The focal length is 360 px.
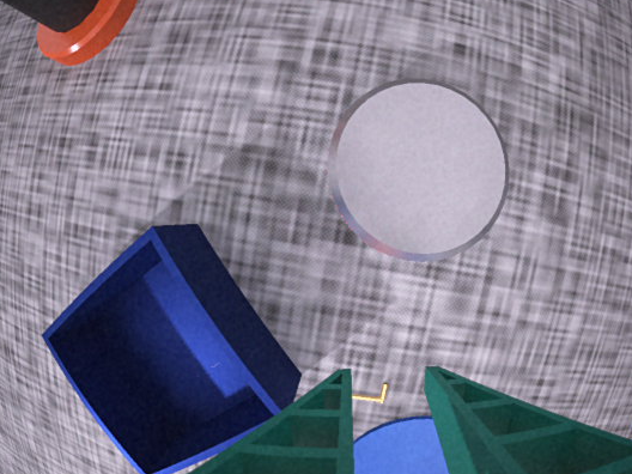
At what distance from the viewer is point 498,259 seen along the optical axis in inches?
7.02

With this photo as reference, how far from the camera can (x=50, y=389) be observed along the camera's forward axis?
0.216m

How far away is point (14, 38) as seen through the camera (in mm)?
206

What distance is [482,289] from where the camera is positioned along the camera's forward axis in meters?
0.180

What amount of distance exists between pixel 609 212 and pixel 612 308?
6.4 cm

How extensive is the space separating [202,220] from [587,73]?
0.846 ft

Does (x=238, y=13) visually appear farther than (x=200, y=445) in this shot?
Yes

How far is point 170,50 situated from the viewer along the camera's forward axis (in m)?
0.191

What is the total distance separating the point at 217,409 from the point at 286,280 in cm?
9.5

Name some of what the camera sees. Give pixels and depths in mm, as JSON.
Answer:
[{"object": "tray", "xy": [170, 353], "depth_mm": 197}, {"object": "hex key", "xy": [374, 397], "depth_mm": 187}, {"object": "can", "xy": [418, 170], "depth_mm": 147}]

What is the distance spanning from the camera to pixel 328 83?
7.19 inches

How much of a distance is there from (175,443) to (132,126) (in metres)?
0.200

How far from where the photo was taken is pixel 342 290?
18.8 cm

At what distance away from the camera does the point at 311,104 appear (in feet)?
0.604

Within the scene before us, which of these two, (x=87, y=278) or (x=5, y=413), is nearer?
(x=87, y=278)

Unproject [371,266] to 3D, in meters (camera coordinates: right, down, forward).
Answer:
(0.029, 0.016, 0.186)

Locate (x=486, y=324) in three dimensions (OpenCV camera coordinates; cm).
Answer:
(9.6, 5.0, 18.1)
